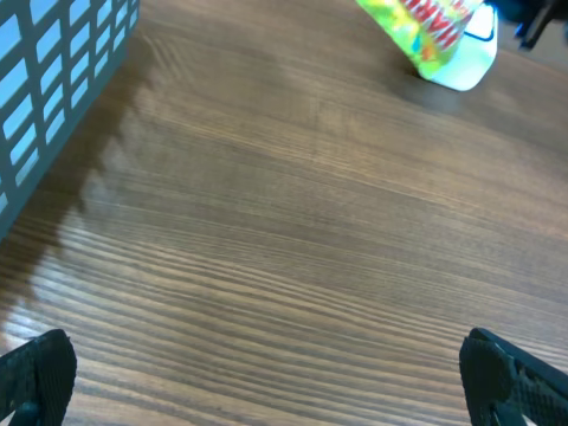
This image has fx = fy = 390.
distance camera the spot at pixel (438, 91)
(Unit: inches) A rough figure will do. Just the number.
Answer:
20
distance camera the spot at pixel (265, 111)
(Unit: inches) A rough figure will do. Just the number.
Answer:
16
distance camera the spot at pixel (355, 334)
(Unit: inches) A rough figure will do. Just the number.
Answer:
12
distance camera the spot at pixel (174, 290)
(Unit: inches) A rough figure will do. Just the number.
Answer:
11
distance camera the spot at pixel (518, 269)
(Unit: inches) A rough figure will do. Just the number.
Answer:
15
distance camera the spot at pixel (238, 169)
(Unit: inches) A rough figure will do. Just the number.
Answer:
14
